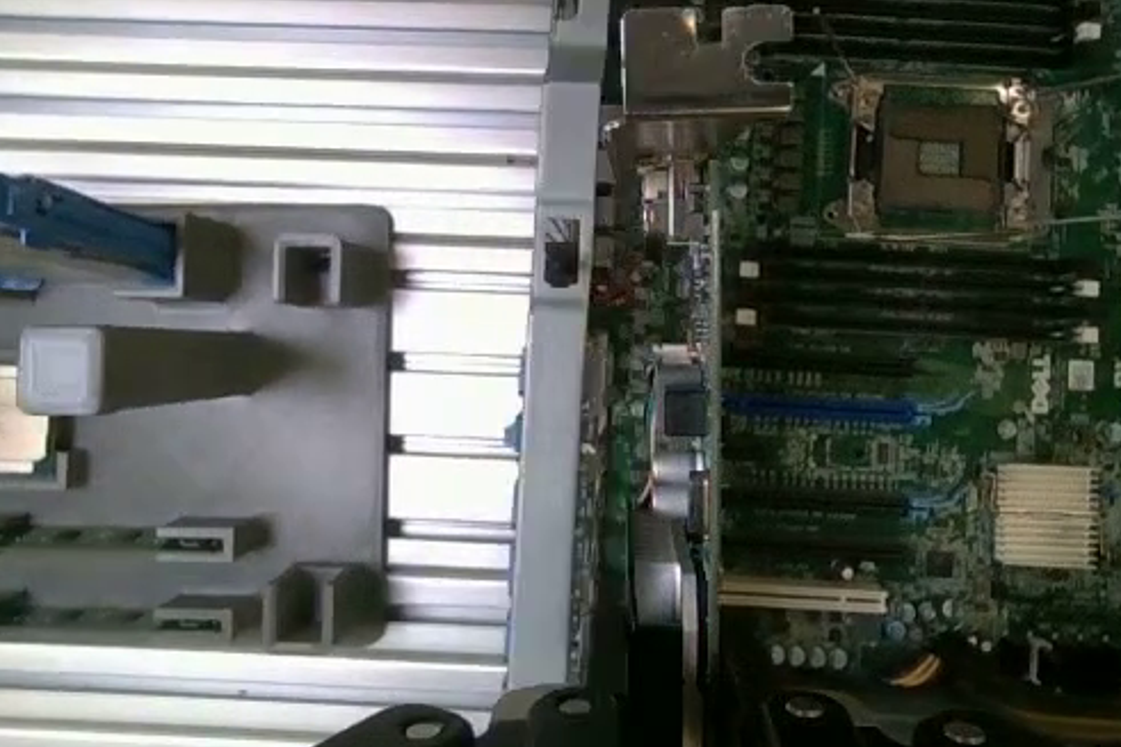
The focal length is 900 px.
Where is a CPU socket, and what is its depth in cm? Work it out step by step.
Pixel: (944, 151)
Opposite edges: (852, 155), (1044, 155)
Apparent size = 1044 − 852 = 192 px
Real size ≈ 8.6 cm
Distance from the camera = focal length × real size / apparent size = 900 × 8.6 / 192 = 40.3 cm
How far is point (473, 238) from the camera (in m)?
0.44
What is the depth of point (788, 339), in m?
0.41
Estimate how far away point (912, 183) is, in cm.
40.6
